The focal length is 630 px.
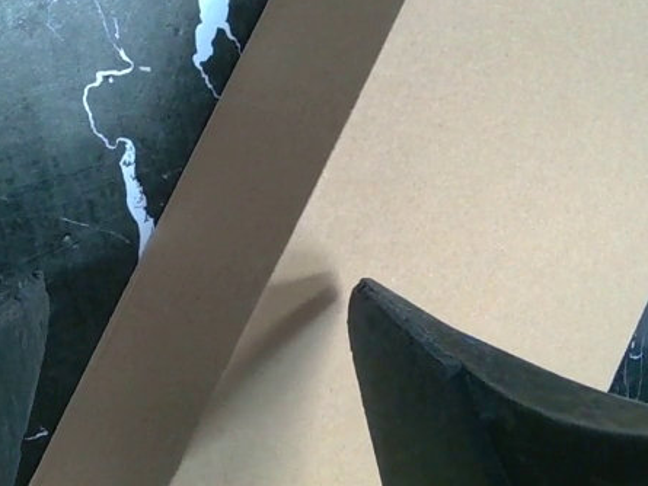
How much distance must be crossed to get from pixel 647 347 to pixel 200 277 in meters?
0.381

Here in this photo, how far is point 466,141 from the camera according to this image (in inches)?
6.97

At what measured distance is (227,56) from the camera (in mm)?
191

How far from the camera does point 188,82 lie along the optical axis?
0.604ft

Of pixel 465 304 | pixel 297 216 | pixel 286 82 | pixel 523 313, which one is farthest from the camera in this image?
pixel 523 313

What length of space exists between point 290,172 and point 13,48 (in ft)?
0.256

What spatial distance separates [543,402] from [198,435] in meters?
0.085

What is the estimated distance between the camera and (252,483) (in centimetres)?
15.6

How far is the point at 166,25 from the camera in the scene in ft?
0.573

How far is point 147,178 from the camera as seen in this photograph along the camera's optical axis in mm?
183

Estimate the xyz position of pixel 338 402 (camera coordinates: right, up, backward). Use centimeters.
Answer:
(0.3, -4.1, -16.9)

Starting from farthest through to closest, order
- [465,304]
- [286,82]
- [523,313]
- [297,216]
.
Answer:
[523,313] > [465,304] > [286,82] > [297,216]

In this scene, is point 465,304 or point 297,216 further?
point 465,304

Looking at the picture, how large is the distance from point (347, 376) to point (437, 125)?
0.069 meters

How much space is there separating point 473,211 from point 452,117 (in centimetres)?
3.0

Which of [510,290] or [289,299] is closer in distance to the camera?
[289,299]

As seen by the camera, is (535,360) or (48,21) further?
(535,360)

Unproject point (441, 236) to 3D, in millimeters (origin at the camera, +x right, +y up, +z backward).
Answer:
(31, 2, -180)

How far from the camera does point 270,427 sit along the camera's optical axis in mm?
155

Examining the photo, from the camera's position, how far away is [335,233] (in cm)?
15.4

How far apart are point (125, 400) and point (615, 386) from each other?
363 mm

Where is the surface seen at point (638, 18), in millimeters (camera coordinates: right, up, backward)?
(98, 72, -217)

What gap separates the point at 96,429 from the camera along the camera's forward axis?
16.3cm
